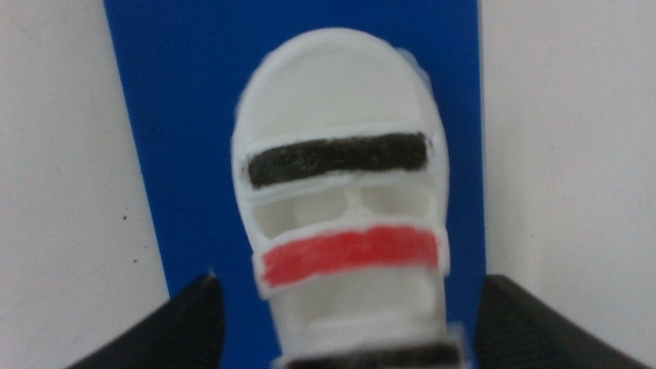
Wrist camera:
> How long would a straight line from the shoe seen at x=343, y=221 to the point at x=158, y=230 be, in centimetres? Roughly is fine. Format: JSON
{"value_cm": 6}
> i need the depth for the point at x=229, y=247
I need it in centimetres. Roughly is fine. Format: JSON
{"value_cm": 13}
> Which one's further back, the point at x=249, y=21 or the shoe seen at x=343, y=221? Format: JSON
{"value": "point at x=249, y=21"}
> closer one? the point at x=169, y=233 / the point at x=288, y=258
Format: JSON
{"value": "point at x=288, y=258"}
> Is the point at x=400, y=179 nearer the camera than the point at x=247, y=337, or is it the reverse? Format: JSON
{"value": "point at x=400, y=179"}
